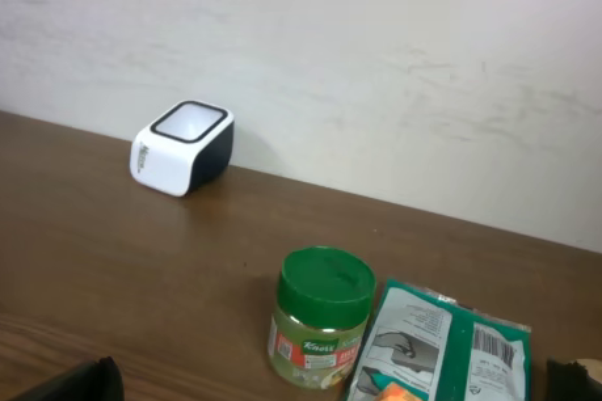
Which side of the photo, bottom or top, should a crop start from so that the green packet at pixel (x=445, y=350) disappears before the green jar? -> bottom
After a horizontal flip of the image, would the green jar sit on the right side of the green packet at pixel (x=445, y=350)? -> yes
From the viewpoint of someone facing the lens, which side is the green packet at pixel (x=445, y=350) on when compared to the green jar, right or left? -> left
